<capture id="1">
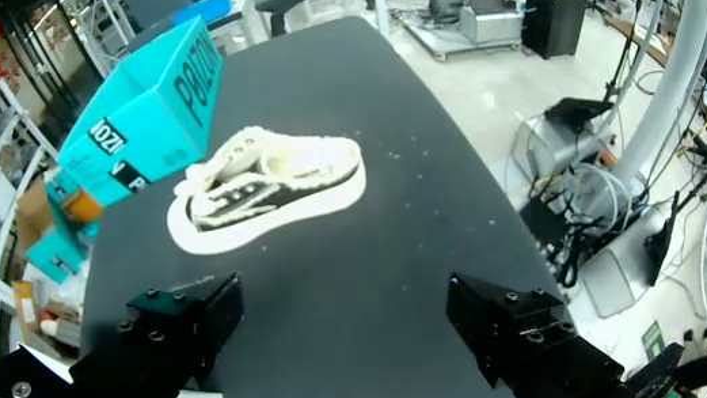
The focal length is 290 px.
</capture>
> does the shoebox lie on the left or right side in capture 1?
left
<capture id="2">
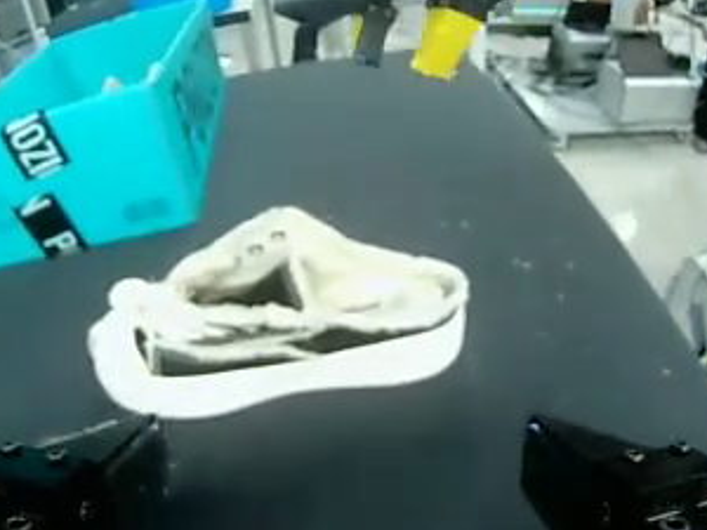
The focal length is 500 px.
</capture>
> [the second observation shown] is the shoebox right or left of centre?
left
